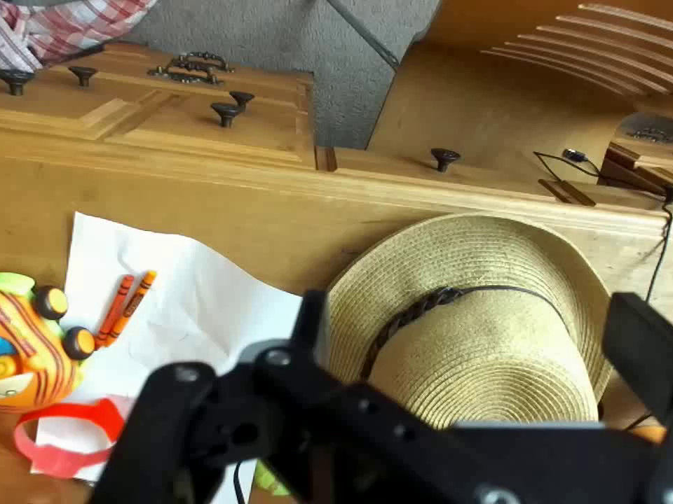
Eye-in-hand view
Give a pixel on the toy car, and its distance along the optical axis in centimeters. (x=6, y=342), 40.3 cm
Which lies at a shorter distance from the camera: the point at (x=8, y=250) or the point at (x=290, y=50)? The point at (x=8, y=250), by the look of it.
Tell which is farther away: the point at (x=2, y=102) or the point at (x=304, y=437). The point at (x=2, y=102), by depth.
The desk located at (x=6, y=210) — depth? (Unit: centimeters) 41.3 cm.
How far away does the lighter orange crayon sit from the point where this was shot? (Unit: centimeters) 45.3 cm.
